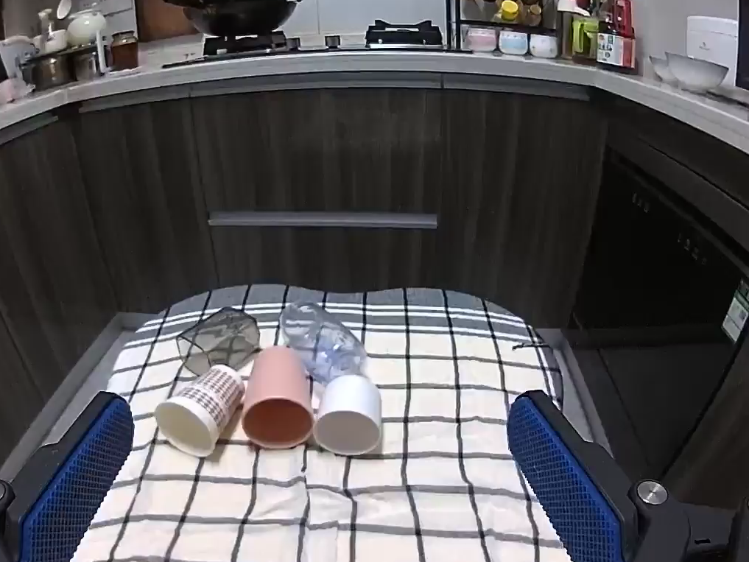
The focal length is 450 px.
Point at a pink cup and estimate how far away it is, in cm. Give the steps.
Pixel: (278, 409)
Opposite edges: (244, 397), (310, 397)
Size in the image = 310 - 244 = 66 px
Real size: about 6.7 cm
Distance = focal length * real size / size in the image = 450 * 6.7 / 66 = 45.7 cm
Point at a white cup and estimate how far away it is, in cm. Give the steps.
Pixel: (351, 405)
Opposite edges: (317, 415), (381, 415)
Size in the image = 381 - 317 = 64 px
Real size: about 6.1 cm
Distance = focal length * real size / size in the image = 450 * 6.1 / 64 = 42.9 cm
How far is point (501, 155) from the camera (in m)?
0.986
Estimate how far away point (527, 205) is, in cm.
103.3
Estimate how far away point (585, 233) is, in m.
1.023
